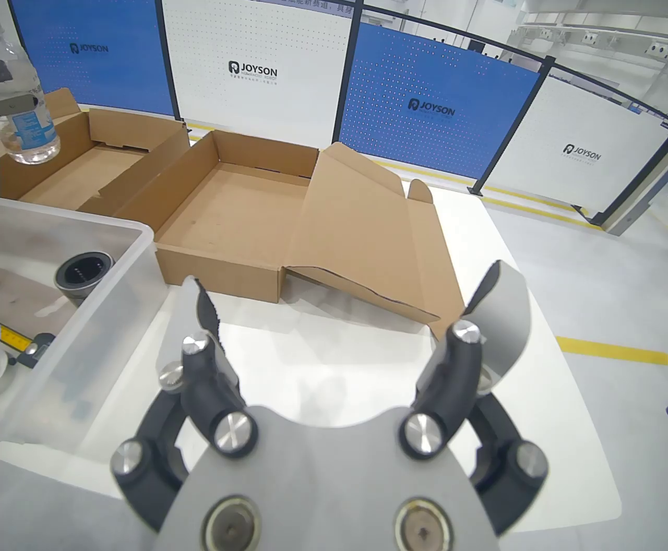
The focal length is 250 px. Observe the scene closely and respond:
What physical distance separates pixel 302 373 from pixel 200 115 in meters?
2.794

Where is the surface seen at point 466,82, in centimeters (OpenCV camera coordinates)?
(103.1, -141.4, 185.4)

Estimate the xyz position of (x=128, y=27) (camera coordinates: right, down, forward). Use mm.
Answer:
(-1649, -1908, 1771)

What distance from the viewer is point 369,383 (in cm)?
26.9

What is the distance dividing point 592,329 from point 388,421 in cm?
211.8

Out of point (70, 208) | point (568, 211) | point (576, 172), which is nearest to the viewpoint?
point (70, 208)

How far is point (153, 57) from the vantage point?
192.7cm

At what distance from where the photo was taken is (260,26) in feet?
5.761

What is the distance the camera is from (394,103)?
2.036 m

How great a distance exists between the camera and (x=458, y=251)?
0.449 metres

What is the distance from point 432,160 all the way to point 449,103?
485 mm

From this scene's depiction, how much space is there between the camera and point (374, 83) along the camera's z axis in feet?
6.405

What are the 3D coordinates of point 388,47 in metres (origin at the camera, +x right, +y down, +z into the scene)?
(0.407, -1.614, 1.775)

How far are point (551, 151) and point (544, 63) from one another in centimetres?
74.4

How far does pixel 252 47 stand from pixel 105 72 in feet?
4.723

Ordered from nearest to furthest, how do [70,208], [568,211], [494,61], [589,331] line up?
[70,208] → [589,331] → [494,61] → [568,211]

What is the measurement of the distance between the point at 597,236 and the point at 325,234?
10.525ft

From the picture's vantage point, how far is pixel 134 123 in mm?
460

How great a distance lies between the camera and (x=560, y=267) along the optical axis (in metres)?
1.795

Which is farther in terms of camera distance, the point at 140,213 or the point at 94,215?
the point at 140,213

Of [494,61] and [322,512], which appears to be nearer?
[322,512]

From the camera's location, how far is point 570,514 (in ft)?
0.680

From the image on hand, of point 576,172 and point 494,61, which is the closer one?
point 494,61
